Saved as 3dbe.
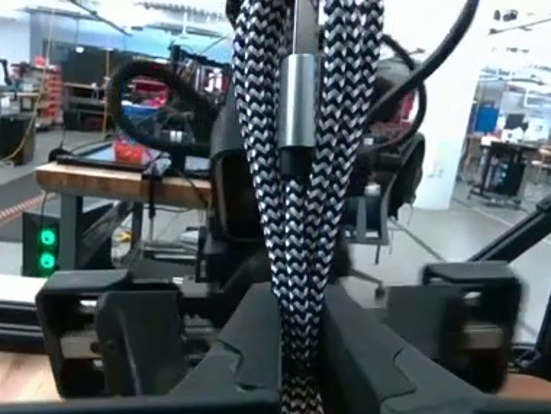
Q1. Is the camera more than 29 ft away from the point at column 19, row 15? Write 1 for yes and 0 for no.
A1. 0

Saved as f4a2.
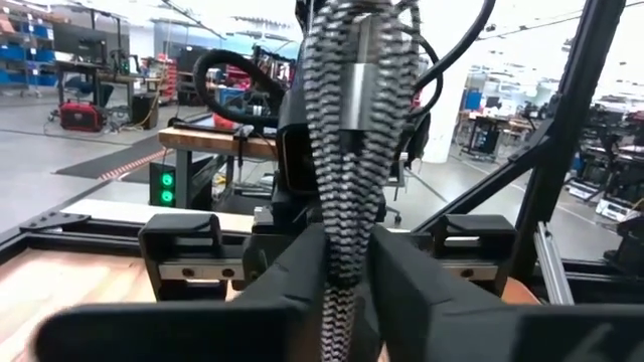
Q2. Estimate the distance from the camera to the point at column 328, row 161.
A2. Around 0.3 ft.

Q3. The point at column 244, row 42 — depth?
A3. Somewhere near 15.6 ft.

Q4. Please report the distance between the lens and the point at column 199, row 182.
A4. Maybe 6.2 ft.

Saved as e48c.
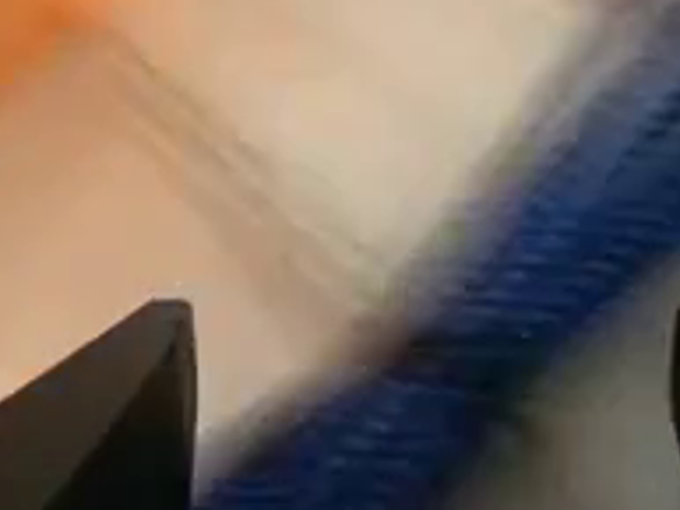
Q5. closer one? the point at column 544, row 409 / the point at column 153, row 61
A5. The point at column 544, row 409 is closer.

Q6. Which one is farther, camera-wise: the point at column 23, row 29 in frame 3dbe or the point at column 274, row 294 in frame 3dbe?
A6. The point at column 23, row 29 in frame 3dbe is farther.

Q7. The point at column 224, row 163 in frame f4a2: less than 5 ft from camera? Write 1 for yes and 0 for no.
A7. 0

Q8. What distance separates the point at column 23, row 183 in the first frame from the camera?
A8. The point at column 23, row 183 in the first frame sits about 14.4 ft away.

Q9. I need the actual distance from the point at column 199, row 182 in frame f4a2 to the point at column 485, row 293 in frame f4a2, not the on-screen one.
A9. It comes to 6.5 ft.

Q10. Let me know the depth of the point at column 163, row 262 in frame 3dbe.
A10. I'd estimate 7.6 ft.

